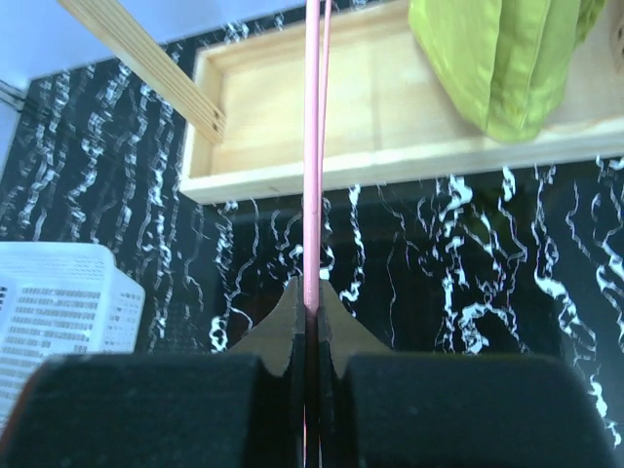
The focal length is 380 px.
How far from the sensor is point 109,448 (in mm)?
29

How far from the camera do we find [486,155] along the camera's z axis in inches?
16.20

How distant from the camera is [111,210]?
0.620 meters

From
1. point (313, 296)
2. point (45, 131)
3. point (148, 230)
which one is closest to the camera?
point (313, 296)

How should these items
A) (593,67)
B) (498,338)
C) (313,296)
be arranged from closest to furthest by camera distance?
(313,296), (498,338), (593,67)

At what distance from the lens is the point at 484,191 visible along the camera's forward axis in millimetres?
436

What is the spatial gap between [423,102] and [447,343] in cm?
29.7

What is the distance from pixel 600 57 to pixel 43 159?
0.890 meters

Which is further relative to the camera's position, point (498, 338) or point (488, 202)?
point (488, 202)

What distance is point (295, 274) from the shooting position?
481mm

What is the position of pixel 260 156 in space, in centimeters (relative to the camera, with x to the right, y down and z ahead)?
(-7.8, -11.7, 54.5)

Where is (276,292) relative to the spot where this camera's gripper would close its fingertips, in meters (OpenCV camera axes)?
(-0.048, 0.049, 0.334)

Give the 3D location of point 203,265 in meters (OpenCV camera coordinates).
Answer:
(-0.156, 0.038, 0.530)

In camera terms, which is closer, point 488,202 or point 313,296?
point 313,296

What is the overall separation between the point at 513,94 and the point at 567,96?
179 millimetres

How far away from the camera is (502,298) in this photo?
1.304 ft

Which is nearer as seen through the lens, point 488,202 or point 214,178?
point 488,202

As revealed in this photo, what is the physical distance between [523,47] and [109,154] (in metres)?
0.643

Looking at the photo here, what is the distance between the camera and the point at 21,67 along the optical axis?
0.779 metres

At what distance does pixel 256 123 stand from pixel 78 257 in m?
0.303

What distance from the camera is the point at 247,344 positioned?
0.277 feet

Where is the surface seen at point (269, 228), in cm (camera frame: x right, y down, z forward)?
(-6.2, -1.3, 51.3)

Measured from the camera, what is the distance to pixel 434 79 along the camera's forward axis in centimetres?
49.1

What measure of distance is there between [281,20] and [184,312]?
48.4 cm

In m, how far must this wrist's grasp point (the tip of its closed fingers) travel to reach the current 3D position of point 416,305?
0.302

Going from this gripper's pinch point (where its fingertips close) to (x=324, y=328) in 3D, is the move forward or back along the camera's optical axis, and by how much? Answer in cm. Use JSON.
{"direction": "back", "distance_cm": 5.6}

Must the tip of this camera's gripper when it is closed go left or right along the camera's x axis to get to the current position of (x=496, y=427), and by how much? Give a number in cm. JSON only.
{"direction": "right", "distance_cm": 1.6}
